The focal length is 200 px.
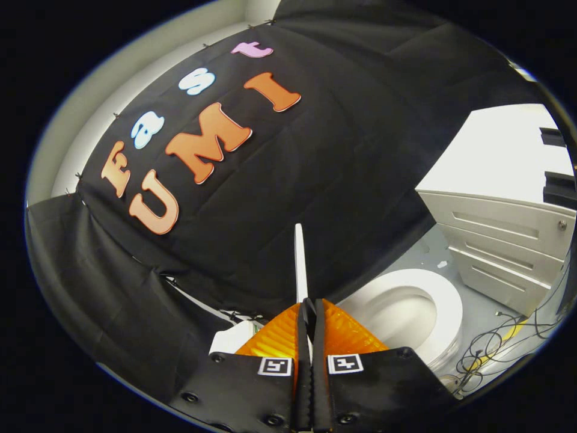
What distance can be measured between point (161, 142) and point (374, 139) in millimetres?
1162

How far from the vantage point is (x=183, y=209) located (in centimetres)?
95.1

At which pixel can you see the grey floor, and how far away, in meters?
[431, 249], 0.956 meters

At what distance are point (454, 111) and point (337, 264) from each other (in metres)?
1.250

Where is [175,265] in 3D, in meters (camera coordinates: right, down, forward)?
(-0.723, 0.338, 1.059)

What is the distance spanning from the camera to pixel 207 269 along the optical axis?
1.059 metres

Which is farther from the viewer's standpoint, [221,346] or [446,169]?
[221,346]

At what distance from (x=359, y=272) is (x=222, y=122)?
49.78 inches

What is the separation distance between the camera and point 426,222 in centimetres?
108.7

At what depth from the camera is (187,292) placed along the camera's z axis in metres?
1.104

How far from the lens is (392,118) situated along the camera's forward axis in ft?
2.899

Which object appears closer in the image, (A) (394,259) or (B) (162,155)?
(B) (162,155)

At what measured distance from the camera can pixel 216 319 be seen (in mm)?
1113

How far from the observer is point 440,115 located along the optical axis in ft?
2.323

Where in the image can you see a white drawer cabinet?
(497,241)

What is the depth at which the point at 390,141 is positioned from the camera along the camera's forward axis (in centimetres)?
92.4

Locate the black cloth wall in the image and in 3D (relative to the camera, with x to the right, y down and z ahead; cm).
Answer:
(341, 168), at (26.6, -28.3, 95.5)

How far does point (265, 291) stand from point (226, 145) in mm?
984

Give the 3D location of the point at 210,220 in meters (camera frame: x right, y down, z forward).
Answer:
(-0.410, 0.020, 0.972)

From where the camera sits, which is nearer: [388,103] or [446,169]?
[446,169]

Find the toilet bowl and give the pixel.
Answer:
[410,312]

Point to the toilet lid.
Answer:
[300,265]
